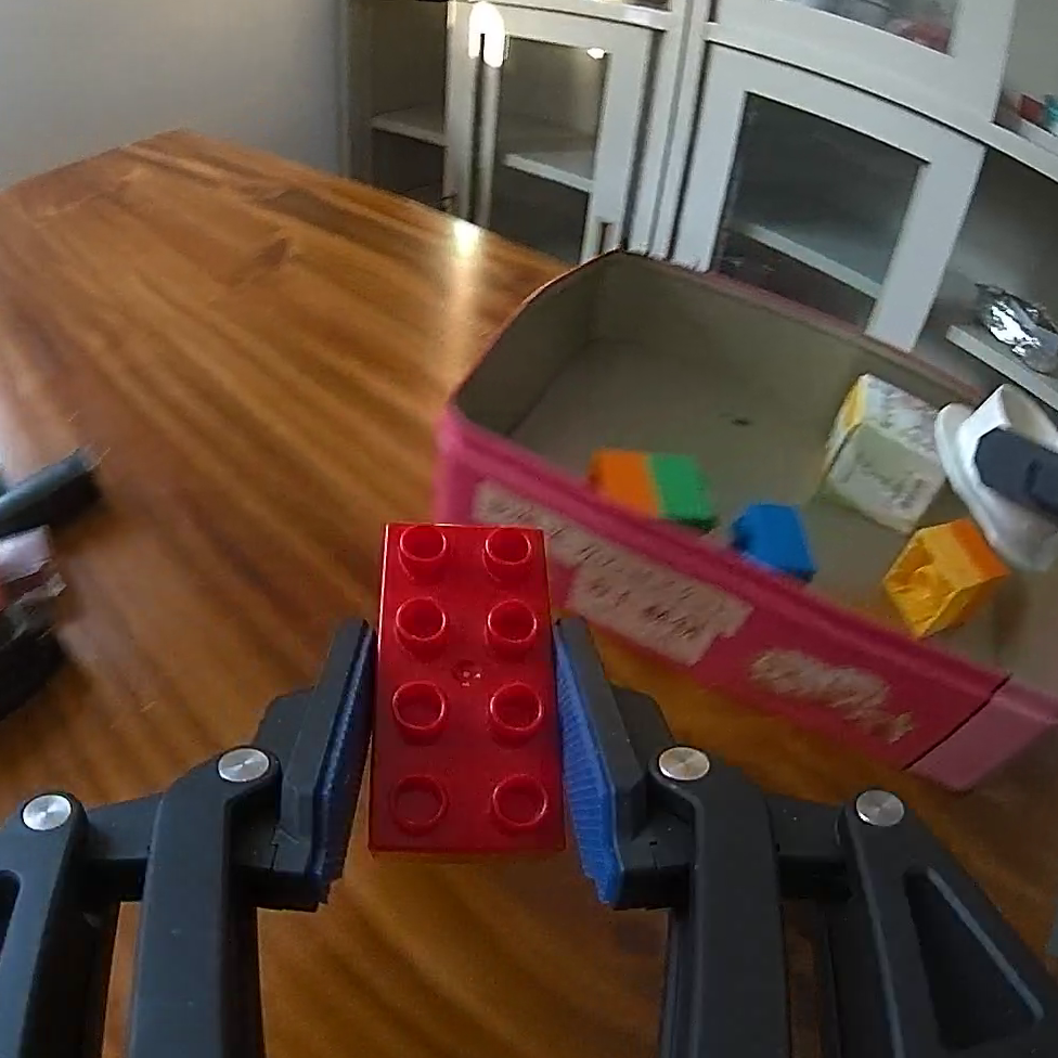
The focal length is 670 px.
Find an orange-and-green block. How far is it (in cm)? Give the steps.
Location: (657, 486)
Edges: (589, 464), (709, 498)
Apparent size = sqrt((709 - 589)^2 + (498 - 464)^2) = 125 px
Real size: about 4.5 cm
Distance = focal length * real size / apparent size = 670 * 4.5 / 125 = 24.1 cm
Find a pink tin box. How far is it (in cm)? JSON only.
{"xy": [738, 665], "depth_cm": 19.2}
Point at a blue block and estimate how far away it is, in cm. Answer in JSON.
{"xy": [776, 540], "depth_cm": 20.8}
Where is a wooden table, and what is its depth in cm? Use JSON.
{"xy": [164, 350], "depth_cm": 33.6}
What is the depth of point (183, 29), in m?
1.037
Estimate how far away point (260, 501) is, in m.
0.259
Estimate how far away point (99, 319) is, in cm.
36.0
